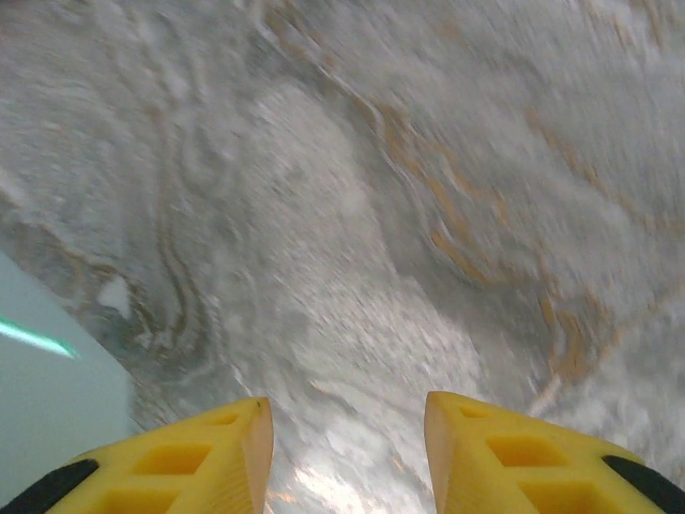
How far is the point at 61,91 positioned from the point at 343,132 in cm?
16.8

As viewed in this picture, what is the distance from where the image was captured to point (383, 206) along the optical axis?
16.3 cm

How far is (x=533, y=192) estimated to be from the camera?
0.476 feet

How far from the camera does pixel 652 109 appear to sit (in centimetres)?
13.5

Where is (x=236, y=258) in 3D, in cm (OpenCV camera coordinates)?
(-4.7, 0.0, 18.3)

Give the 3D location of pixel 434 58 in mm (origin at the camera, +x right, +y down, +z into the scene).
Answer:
(35, -77, 160)

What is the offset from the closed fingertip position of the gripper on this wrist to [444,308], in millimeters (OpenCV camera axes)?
(36, -17, 59)

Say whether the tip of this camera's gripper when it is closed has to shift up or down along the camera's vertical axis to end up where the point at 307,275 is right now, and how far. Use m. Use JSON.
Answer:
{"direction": "up", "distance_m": 0.028}

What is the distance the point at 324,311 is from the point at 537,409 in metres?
0.084

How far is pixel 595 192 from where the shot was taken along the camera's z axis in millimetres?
139

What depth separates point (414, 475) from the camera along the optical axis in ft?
0.499

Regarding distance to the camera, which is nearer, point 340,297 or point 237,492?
point 237,492

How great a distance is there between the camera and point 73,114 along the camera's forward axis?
221mm

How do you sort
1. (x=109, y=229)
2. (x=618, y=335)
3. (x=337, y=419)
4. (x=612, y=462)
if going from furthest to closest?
(x=109, y=229) → (x=337, y=419) → (x=618, y=335) → (x=612, y=462)

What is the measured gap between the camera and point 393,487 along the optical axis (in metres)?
0.154

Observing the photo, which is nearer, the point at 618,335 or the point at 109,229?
the point at 618,335

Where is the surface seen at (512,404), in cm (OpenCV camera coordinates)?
(5.8, 5.1, 14.3)

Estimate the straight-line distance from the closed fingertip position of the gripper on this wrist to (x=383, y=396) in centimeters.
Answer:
6.8

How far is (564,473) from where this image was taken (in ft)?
0.195

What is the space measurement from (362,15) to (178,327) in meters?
0.157

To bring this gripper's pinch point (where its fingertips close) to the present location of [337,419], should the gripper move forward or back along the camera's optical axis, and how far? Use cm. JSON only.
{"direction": "forward", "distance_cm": 7.0}

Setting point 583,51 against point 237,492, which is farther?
point 583,51

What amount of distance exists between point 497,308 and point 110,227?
0.184 meters

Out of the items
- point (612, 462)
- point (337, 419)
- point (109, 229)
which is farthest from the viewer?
point (109, 229)

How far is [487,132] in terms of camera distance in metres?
0.152

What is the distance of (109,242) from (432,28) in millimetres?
178

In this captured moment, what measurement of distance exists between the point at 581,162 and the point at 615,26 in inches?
1.86
